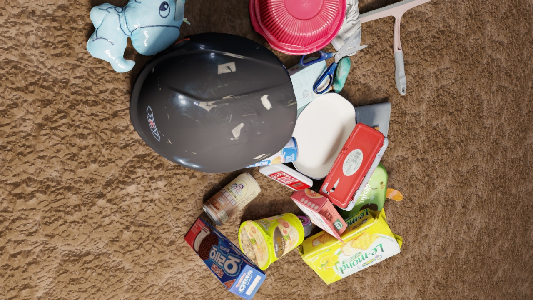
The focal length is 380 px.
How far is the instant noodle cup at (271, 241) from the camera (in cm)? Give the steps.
Edges: (243, 253), (296, 215)
Physical size parallel to the image plane: about 14.6 cm
Size in the image = sqrt((296 - 243)^2 + (253 - 215)^2) = 65 px
Distance = focal length * physical size / size in the image = 380 * 14.6 / 65 = 85.4 cm
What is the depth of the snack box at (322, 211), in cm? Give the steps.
Edges: (295, 191), (342, 241)
Physical size parallel to the image plane: about 16.4 cm
Size in the image = sqrt((342 - 295)^2 + (241 - 191)^2) = 69 px
Distance = focal length * physical size / size in the image = 380 * 16.4 / 69 = 90.3 cm
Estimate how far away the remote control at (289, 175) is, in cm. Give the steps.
Edges: (266, 165), (309, 187)
Physical size parallel to the image plane: about 11.0 cm
Size in the image = sqrt((309 - 266)^2 + (187 - 165)^2) = 48 px
Distance = focal length * physical size / size in the image = 380 * 11.0 / 48 = 87.1 cm
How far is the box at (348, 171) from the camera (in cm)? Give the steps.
Edges: (376, 129), (333, 204)
Physical size parallel to the image plane: about 20.8 cm
Size in the image = sqrt((376 - 333)^2 + (204 - 129)^2) = 86 px
Distance = focal length * physical size / size in the image = 380 * 20.8 / 86 = 91.9 cm
